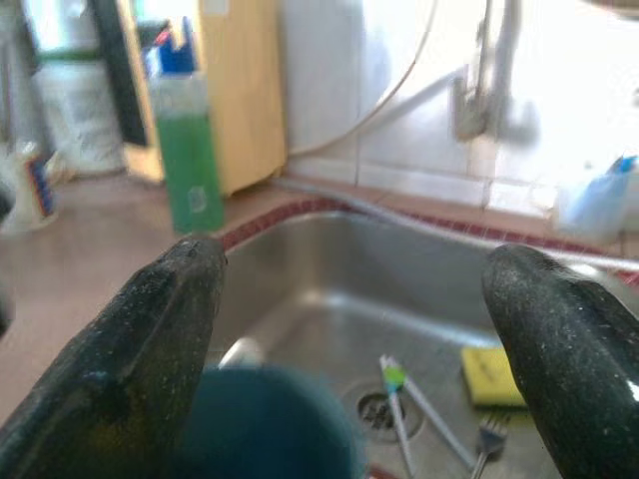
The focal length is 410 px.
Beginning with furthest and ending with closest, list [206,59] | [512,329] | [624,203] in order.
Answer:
[206,59] > [624,203] > [512,329]

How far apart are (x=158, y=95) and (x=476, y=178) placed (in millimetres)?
392

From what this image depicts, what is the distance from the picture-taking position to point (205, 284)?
0.084m

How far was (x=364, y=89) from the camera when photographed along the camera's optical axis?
1.837 feet

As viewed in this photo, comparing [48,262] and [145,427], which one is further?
[48,262]

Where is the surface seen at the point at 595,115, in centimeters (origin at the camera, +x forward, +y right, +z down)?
(43.3, 29.8, -12.7)

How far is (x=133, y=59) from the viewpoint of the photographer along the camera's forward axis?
1.718ft

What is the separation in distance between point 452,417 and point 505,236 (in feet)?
0.676

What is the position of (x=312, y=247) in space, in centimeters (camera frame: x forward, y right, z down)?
(55.6, -1.1, 2.0)

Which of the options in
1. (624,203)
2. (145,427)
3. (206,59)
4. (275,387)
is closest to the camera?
(145,427)

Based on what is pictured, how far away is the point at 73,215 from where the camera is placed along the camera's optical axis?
543 mm

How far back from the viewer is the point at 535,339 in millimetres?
76

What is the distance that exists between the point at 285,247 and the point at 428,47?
0.311 m

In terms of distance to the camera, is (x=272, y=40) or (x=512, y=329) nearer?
(x=512, y=329)

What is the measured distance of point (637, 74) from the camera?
40.5 cm

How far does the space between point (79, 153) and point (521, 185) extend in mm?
676

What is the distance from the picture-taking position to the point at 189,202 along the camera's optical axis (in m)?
0.447

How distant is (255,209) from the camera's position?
0.537m

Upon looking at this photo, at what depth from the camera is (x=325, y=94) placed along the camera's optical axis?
23.35 inches

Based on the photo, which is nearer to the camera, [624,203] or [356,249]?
[624,203]

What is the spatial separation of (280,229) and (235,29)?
25.2 centimetres

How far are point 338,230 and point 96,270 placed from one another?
29.3 cm

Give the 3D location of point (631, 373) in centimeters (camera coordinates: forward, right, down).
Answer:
(5.6, 4.4, 2.0)
